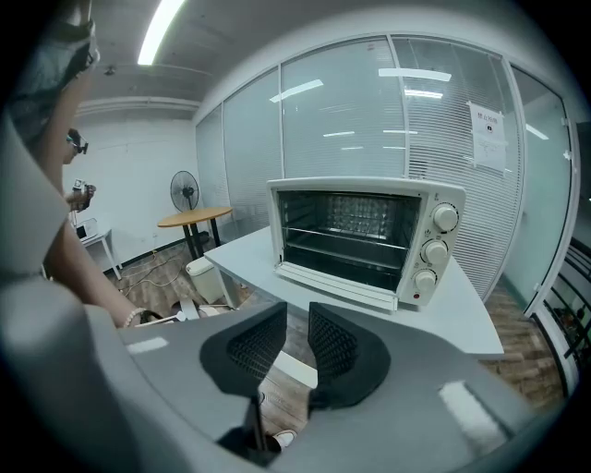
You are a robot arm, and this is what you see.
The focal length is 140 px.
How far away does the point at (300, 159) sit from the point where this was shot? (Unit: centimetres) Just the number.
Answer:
123.6
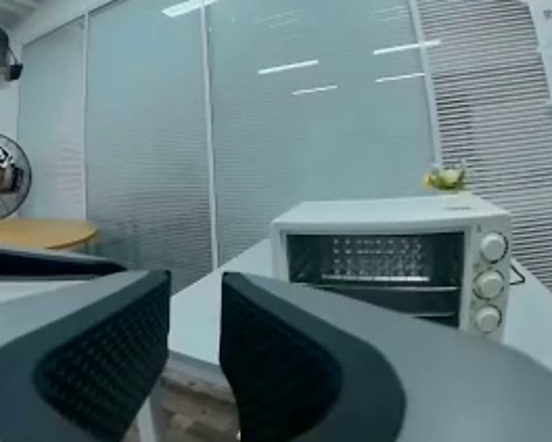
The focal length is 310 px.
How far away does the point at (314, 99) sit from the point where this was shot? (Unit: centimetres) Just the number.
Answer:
146.1
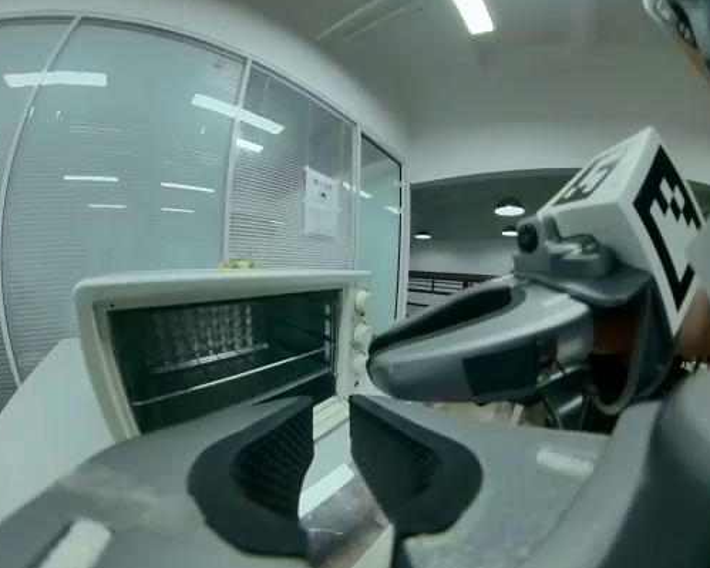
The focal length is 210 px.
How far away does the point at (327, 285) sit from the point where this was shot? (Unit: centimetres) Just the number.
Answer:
32.8
